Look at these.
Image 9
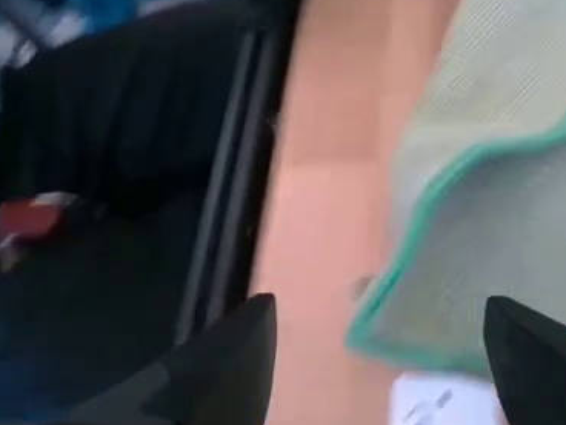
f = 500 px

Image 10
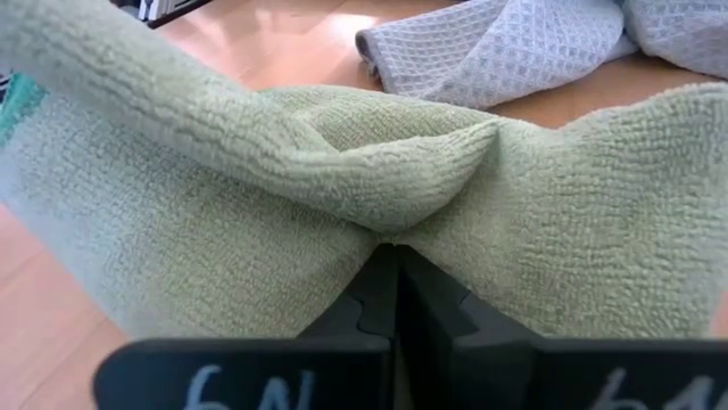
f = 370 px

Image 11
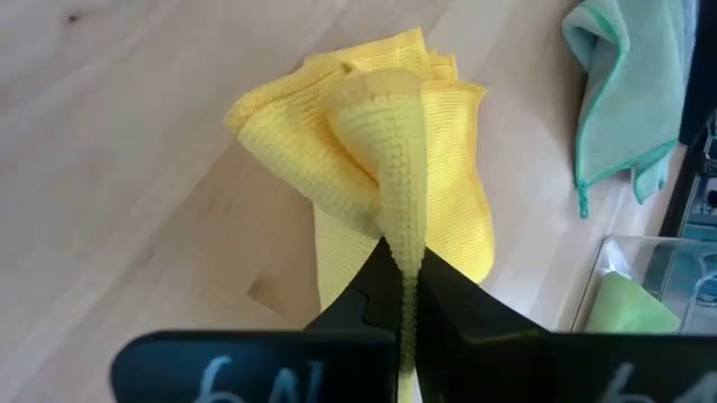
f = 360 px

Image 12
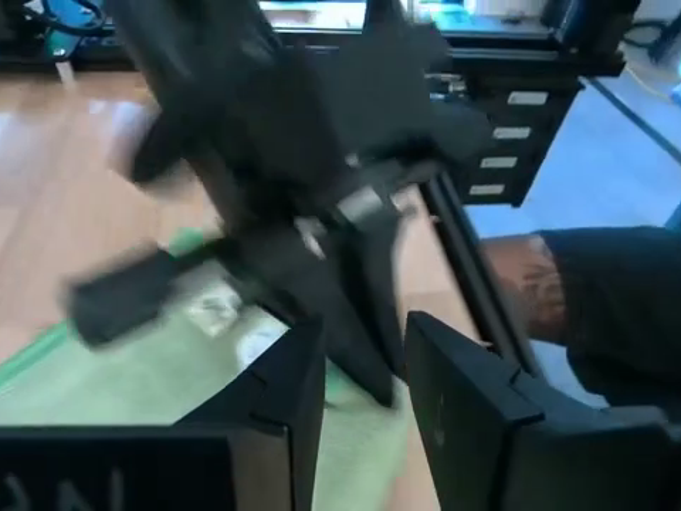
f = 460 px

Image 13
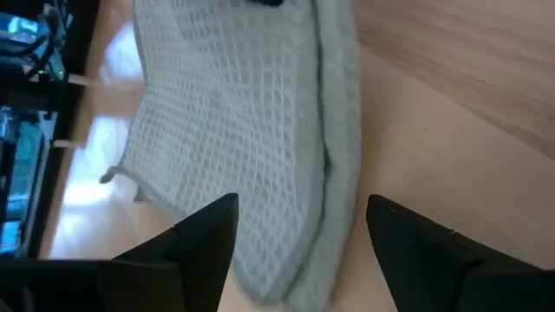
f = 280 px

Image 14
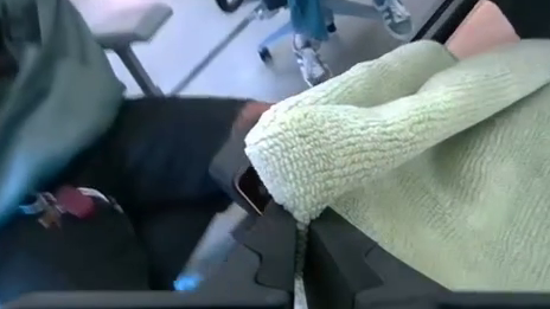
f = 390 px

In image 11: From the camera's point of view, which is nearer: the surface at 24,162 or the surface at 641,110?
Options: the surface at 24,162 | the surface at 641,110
the surface at 24,162
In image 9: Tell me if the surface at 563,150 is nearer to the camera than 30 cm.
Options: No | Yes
Yes
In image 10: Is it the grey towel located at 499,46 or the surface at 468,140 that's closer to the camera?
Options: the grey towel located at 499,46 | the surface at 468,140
the surface at 468,140
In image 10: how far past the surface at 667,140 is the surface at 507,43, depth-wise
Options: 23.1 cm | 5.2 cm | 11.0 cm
11.0 cm
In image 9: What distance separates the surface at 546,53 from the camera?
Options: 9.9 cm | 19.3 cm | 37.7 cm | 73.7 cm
19.3 cm
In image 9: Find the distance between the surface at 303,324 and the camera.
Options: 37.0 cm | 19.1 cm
19.1 cm
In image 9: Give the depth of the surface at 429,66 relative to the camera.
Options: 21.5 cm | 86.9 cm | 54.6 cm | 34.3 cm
21.5 cm
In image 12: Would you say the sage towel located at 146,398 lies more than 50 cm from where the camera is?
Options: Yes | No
No
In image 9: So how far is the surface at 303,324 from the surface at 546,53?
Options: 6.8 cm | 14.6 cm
14.6 cm
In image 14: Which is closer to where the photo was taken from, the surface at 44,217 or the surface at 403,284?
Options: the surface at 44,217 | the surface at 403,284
the surface at 403,284
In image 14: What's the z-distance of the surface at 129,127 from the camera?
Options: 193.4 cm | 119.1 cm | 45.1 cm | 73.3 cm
73.3 cm
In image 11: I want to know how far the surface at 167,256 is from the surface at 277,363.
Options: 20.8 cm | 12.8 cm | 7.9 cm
12.8 cm
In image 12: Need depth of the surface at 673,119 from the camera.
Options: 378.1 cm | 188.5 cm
188.5 cm
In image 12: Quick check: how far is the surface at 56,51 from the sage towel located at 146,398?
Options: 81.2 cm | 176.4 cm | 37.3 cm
37.3 cm
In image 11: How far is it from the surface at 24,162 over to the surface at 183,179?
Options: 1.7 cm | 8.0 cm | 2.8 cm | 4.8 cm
4.8 cm
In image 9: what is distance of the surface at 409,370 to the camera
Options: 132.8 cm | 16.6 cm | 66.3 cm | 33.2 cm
16.6 cm
